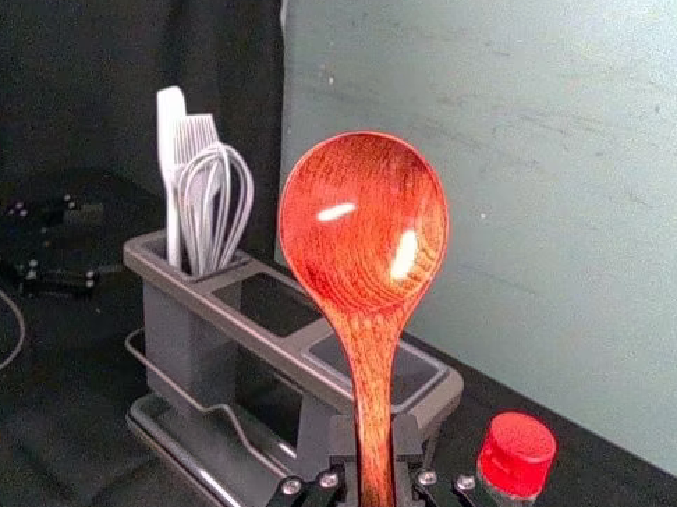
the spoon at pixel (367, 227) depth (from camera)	16 centimetres
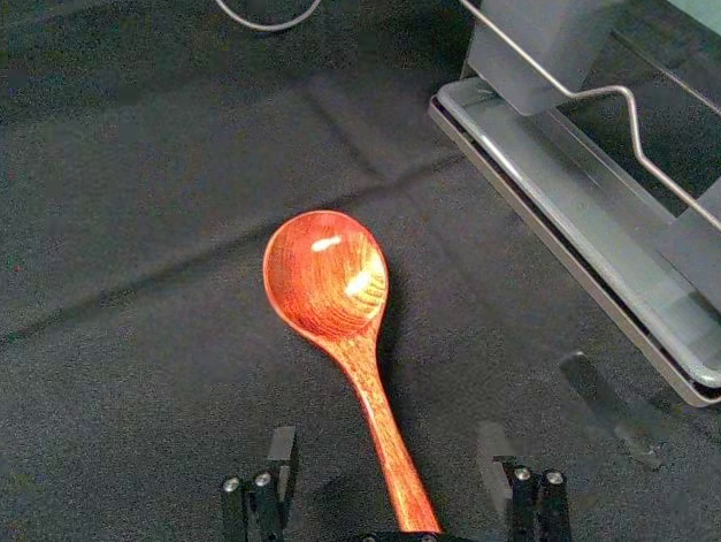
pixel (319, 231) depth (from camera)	24 centimetres
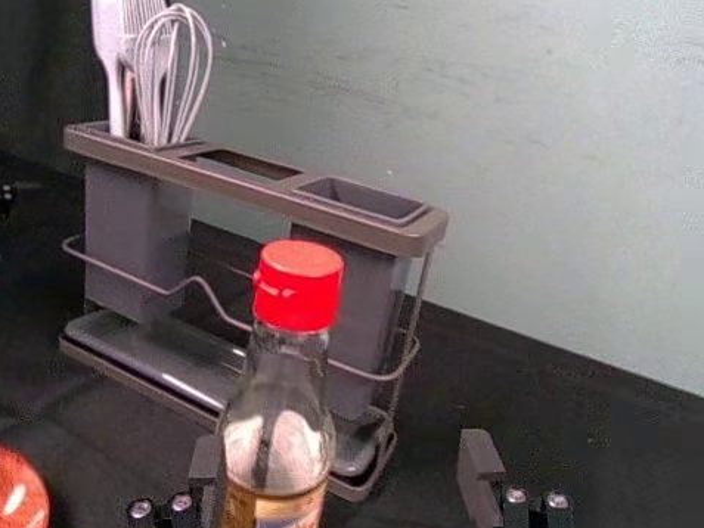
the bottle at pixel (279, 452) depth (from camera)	21 centimetres
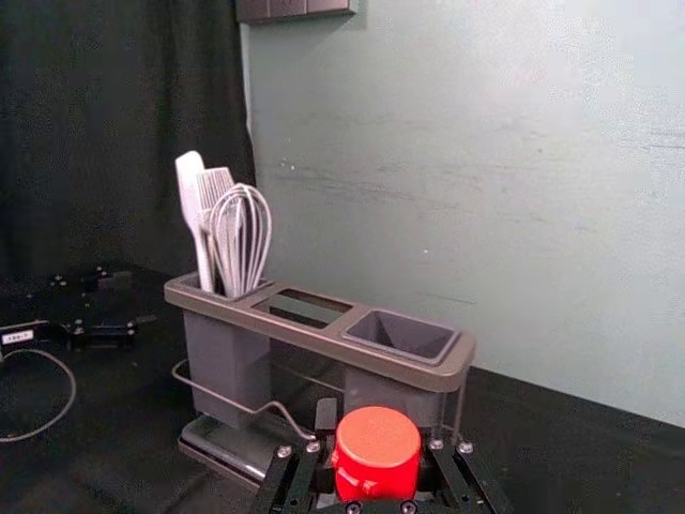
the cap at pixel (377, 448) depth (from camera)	12 centimetres
